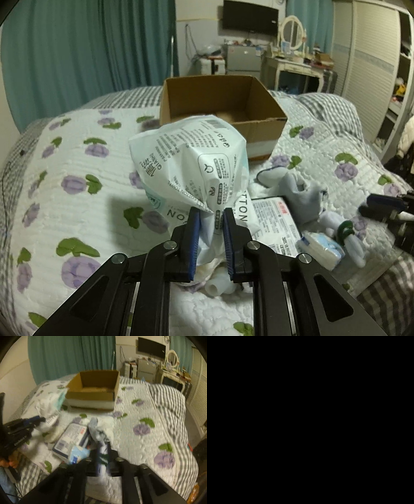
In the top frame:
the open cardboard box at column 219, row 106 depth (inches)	16
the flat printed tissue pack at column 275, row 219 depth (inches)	7
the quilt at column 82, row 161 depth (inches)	9
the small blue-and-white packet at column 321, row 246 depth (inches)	5
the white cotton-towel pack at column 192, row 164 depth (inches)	4
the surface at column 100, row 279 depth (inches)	2
